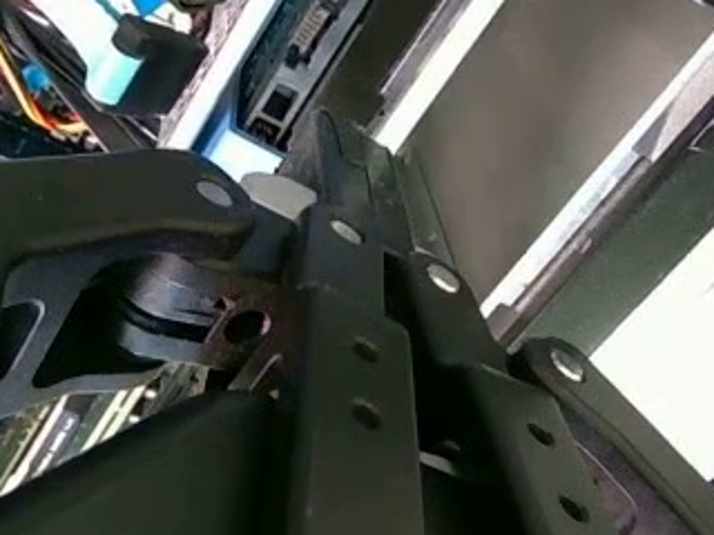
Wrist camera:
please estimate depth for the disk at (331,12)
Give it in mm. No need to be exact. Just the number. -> 181
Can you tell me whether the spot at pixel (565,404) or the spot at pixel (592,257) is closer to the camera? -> spot at pixel (565,404)
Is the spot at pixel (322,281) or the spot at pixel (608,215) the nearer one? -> spot at pixel (322,281)
